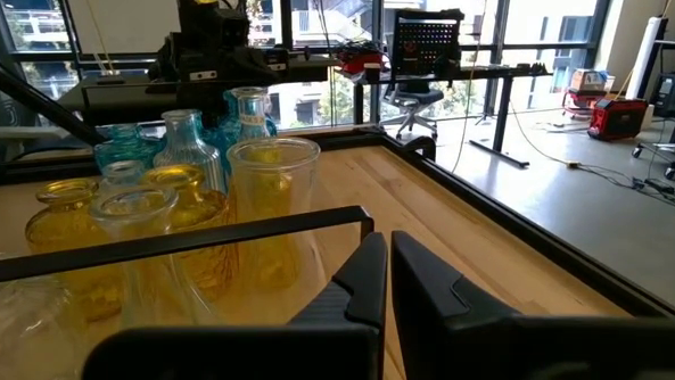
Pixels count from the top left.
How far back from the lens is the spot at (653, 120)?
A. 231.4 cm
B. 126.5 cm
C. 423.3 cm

C.

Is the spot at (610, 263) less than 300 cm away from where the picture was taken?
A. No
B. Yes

B.

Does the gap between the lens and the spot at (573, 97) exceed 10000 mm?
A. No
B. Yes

A.

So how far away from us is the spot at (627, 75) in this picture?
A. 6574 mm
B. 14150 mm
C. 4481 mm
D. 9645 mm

C.

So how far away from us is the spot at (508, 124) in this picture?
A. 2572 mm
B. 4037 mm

B.

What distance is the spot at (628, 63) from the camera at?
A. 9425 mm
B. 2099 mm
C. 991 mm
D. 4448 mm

D.

